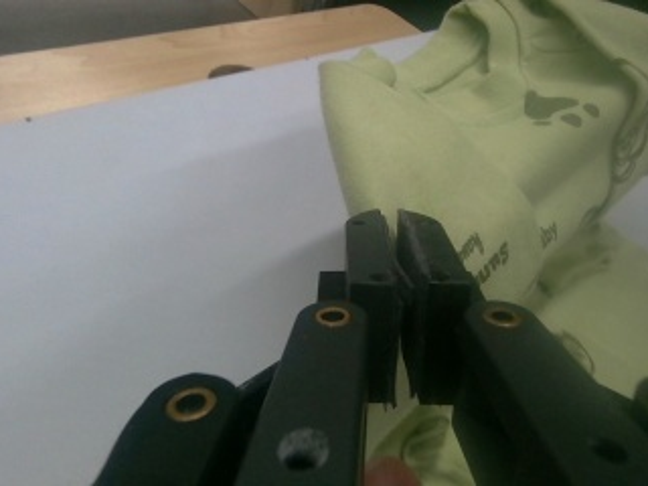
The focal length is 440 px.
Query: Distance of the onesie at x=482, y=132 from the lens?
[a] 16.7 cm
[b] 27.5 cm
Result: a
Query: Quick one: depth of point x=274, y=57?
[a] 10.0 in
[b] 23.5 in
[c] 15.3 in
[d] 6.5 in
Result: c
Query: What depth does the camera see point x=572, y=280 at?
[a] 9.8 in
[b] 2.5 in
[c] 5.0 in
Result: a
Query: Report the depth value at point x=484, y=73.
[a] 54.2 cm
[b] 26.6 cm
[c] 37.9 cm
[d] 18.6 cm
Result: d
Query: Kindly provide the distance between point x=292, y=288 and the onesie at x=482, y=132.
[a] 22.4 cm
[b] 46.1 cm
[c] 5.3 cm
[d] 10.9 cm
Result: d
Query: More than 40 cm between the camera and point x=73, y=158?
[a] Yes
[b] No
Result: b
